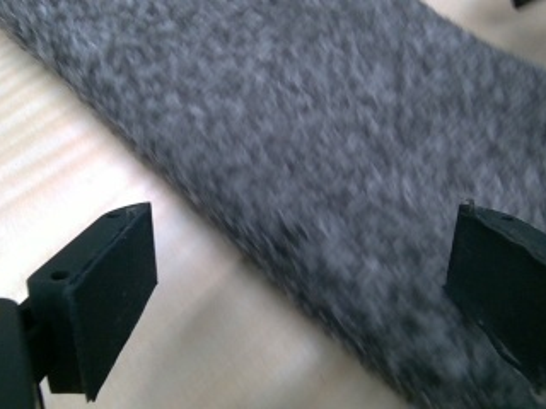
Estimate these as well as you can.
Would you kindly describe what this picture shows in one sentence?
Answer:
A fuzzy, speckled dark grey piece of fabric lies on a light wood-coloured surface, with parts of a black gripper at the left and right edges.
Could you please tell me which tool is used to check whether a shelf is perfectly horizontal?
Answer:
A spirit level
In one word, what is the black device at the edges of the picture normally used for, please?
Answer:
Gripping
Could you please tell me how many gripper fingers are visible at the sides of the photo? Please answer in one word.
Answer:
Two
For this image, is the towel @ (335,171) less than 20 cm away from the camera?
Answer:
Yes
